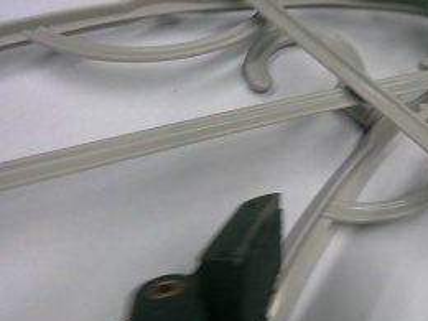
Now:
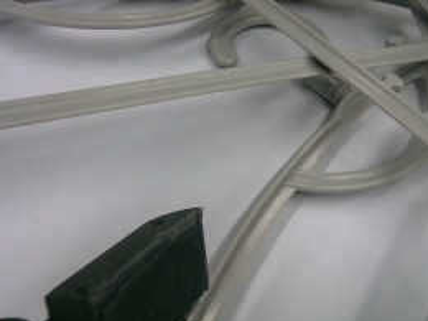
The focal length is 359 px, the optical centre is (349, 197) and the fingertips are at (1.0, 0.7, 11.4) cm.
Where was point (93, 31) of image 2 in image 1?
[135, 61]
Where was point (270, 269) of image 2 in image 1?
[309, 299]
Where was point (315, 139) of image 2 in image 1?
[350, 167]
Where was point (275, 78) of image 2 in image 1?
[313, 110]
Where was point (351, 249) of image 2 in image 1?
[384, 278]
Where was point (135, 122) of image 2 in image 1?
[179, 153]
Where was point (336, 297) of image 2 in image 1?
out of view
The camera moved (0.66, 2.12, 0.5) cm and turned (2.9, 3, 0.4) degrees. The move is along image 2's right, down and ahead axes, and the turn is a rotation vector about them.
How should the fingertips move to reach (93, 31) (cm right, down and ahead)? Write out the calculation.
In image 1: (135, 61)
Lens distortion: small
With the camera's turn undone = (135, 61) rotated by (-2.9, -3, -0.4) degrees = (112, 79)
Parallax in y = 79 - 31 = 48 px
Pixels from centre = 79 - 197 = -118 px
Depth = (focal length * move down - pixels from centre * move ahead) / parallax = (359 * 2.12 - (-118) * 0.5) / 48 = (761.08 - (-59)) / 48 = 820.08 / 48 = 17.1 cm
Right of the camera = (x - centre x) * depth / focal length = (93 - 349) * 17.1 / 359 = -12.2 cm
Down from the camera = (y - centre y) * depth / focal length = (31 - 197) * 17.1 / 359 = -7.9 cm
Offset = (right, down, depth) - fingertips = (-12.2, -7.9, 17.1) - (1.0, 0.7, 11.4) = (-13.2, -8.6, 5.7) cm
Between the fingers? no
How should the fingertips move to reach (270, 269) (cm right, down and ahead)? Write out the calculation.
In image 1: (309, 299)
Lens distortion: small
With the camera's turn undone = (309, 299) rotated by (-2.9, -3, -0.4) degrees = (290, 320)
Parallax in y = 320 - 269 = 51 px
Pixels from centre = 320 - 197 = 123 px
Depth = (focal length * move down - pixels from centre * move ahead) / parallax = (359 * 2.12 - 123 * 0.5) / 51 = (761.08 - 61.5) / 51 = 699.58 / 51 = 13.7 cm
Right of the camera = (x - centre x) * depth / focal length = (270 - 349) * 13.7 / 359 = -3.0 cm
Down from the camera = (y - centre y) * depth / focal length = (269 - 197) * 13.7 / 359 = 2.7 cm
Offset = (right, down, depth) - fingertips = (-3.0, 2.7, 13.7) - (1.0, 0.7, 11.4) = (-4.0, 2.0, 2.3) cm
Between the fingers? no
